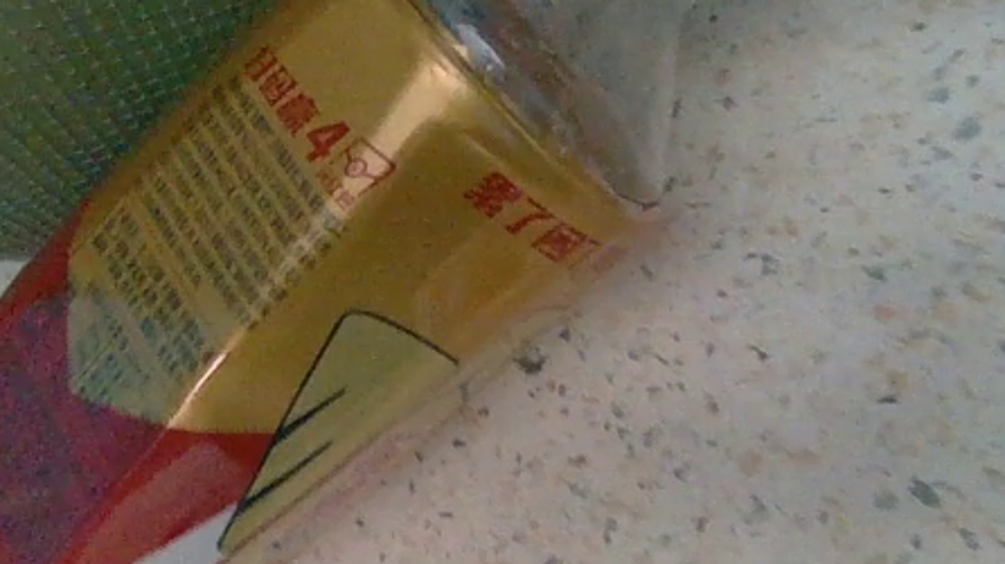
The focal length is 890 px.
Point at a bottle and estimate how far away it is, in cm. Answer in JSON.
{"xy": [339, 235], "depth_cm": 11.3}
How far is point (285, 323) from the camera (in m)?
0.118
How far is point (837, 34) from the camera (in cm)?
14.4
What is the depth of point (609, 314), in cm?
16.3
